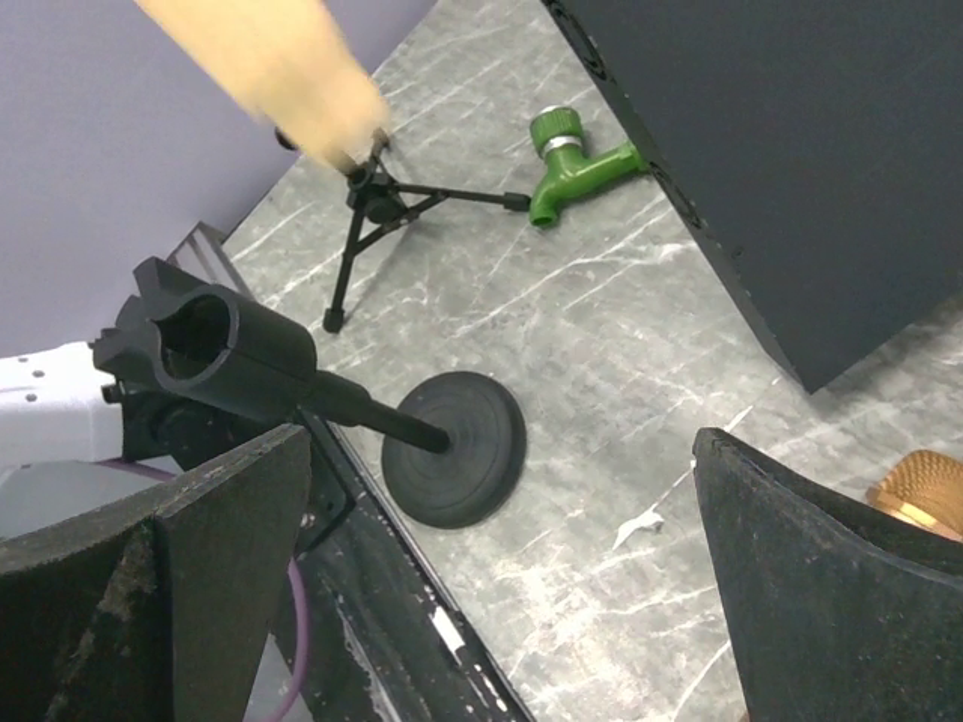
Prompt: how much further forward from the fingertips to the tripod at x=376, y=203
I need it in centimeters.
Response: 32.4 cm

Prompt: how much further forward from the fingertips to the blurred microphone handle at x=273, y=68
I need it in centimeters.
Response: 6.1 cm

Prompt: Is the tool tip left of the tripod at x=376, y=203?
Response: no

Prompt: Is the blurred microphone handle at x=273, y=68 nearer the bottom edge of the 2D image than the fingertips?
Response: no

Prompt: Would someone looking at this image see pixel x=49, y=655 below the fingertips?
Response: yes

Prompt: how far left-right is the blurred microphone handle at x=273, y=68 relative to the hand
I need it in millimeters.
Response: left 50 mm

